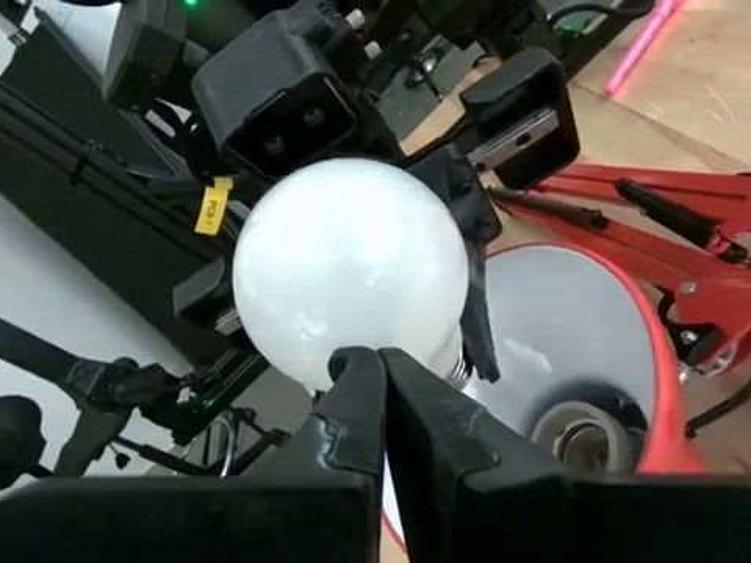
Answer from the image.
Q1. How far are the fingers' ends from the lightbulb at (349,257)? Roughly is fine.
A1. 3 cm

